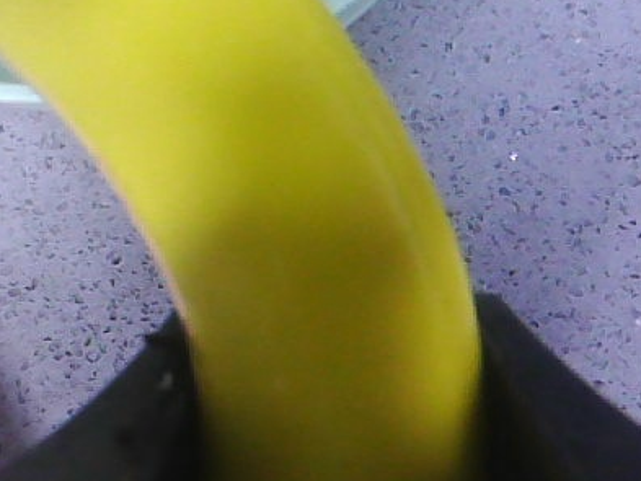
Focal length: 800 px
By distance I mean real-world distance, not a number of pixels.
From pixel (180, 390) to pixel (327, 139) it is 3 centimeters.
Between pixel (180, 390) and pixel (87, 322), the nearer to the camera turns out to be pixel (180, 390).
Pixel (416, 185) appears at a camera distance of 9 centimeters.
